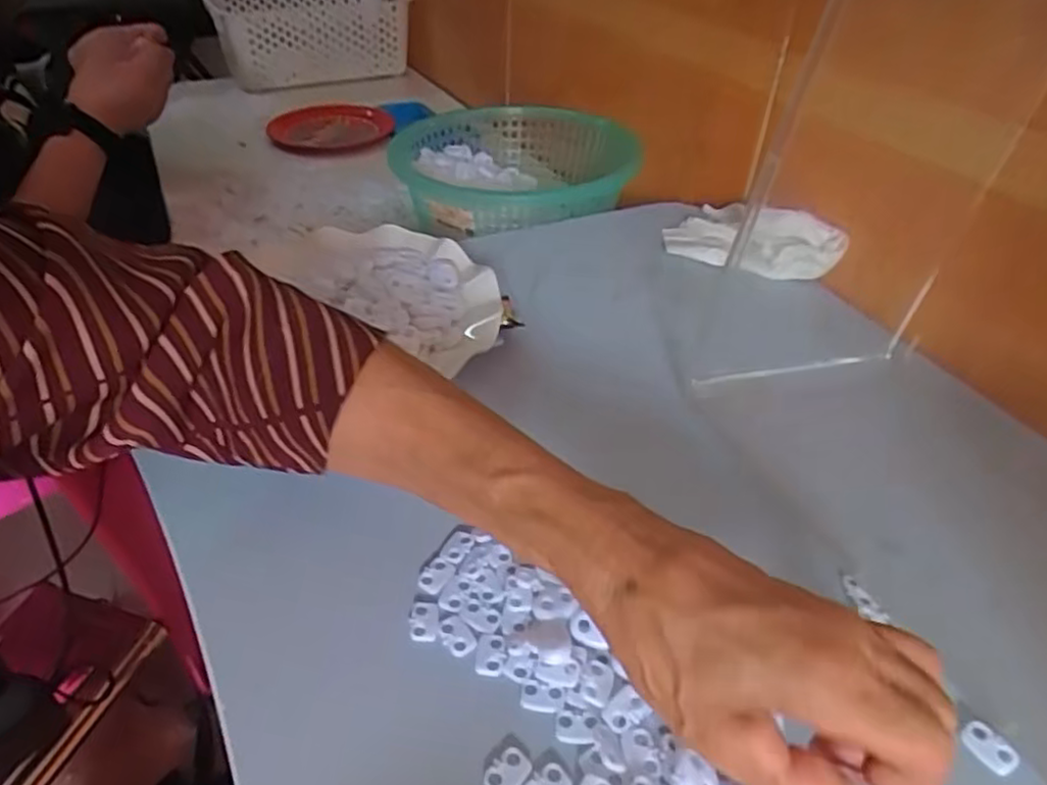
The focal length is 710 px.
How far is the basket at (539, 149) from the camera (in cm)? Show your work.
Edge pixels: (399, 182), (639, 141)
True size ≈ 23.9 cm
Size in the image = √((639 - 399)² + (182 - 141)²) = 243 px
Distance = focal length × true size / size in the image = 710 × 23.9 / 243 = 69.8 cm
